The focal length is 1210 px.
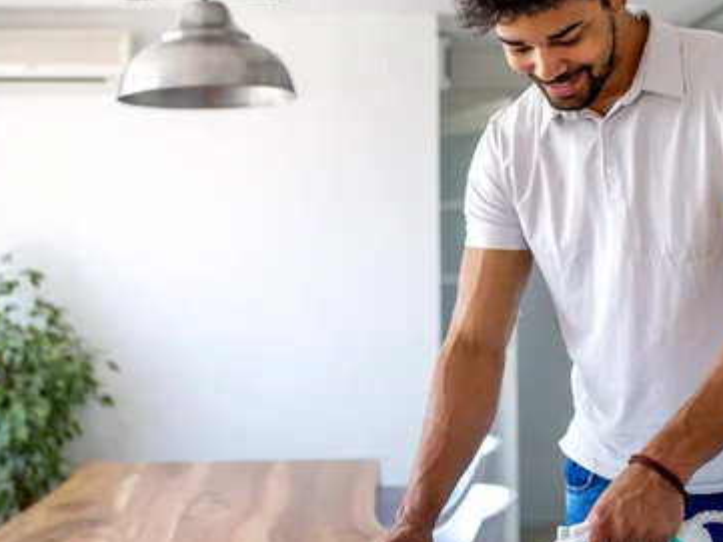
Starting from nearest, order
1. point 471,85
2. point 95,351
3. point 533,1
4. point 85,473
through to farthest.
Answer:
point 533,1 → point 85,473 → point 95,351 → point 471,85

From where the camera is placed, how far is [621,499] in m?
1.33

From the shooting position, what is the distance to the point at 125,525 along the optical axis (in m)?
2.99

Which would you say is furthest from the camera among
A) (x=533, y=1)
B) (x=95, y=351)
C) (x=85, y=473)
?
(x=95, y=351)

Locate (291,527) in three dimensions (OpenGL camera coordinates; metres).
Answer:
(-0.17, -0.63, -2.97)

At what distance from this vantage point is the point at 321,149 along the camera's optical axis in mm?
5131

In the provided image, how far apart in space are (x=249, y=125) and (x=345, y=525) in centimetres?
251

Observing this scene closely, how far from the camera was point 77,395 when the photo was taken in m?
4.76

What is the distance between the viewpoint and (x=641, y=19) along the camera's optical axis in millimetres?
1768

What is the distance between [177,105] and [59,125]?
7.46 ft

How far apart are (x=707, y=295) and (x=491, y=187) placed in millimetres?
369

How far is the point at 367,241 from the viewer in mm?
5159

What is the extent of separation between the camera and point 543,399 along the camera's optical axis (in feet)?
20.6

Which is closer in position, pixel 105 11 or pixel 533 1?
pixel 533 1

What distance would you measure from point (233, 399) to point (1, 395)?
3.25 feet

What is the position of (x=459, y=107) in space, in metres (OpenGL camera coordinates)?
(0.50, 0.84, -6.17)

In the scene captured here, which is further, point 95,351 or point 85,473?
point 95,351

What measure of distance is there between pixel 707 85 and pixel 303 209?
141 inches

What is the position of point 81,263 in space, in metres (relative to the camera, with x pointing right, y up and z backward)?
(-1.18, 0.03, -5.11)

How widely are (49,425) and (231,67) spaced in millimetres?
2484

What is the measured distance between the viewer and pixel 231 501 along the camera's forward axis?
3.32 metres

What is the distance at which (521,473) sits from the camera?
6.34 meters
